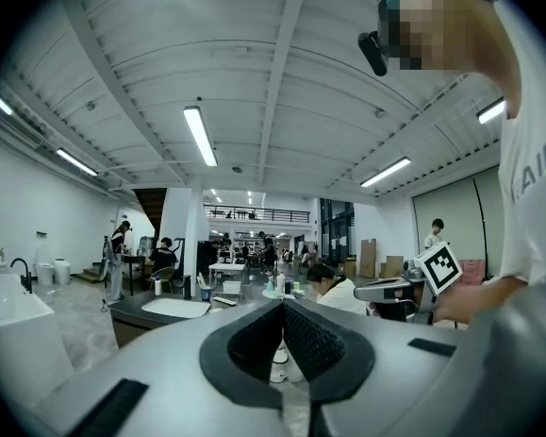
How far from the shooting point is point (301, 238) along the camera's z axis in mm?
5157

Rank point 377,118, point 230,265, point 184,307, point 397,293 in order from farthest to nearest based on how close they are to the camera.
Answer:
point 230,265
point 377,118
point 184,307
point 397,293

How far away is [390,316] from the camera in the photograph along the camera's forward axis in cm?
18.5

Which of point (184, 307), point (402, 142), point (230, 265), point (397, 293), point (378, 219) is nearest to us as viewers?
point (397, 293)

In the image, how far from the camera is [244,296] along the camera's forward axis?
2.984m

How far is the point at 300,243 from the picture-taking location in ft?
16.390

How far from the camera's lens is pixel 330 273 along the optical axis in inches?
38.48

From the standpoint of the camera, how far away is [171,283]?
270.2 cm

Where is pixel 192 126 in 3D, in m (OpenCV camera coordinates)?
(-0.966, -1.121, 1.454)

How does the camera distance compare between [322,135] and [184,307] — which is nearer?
[184,307]

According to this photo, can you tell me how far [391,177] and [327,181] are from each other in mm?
1601

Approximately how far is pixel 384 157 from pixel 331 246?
364.9 centimetres

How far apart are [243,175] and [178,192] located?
6.081 ft

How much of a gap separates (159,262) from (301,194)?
3607 millimetres

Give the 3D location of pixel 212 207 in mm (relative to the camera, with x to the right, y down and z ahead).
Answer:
(-2278, -443, 5200)

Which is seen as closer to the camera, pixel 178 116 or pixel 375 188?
pixel 178 116

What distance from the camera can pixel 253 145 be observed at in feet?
7.563

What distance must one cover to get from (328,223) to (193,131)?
4765mm

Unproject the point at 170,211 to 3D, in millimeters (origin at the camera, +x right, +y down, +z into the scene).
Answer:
(-2669, -203, 3294)

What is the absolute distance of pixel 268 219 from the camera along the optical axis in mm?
5148

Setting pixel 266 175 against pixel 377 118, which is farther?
pixel 266 175

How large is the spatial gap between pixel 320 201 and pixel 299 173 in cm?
248.4

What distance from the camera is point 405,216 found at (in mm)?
2964
